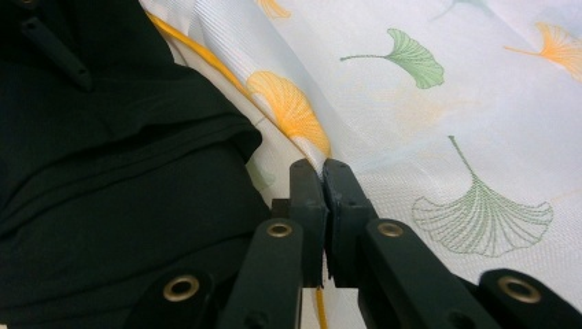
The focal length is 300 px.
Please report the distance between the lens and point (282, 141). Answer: 16.5 cm
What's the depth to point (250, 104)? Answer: 17.0 cm
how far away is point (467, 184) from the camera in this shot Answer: 17.5 cm
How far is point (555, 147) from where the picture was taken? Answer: 18.5 cm
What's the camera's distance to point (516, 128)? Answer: 18.9 cm
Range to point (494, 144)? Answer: 18.4 cm
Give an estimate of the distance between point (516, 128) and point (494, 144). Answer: 2.1 cm
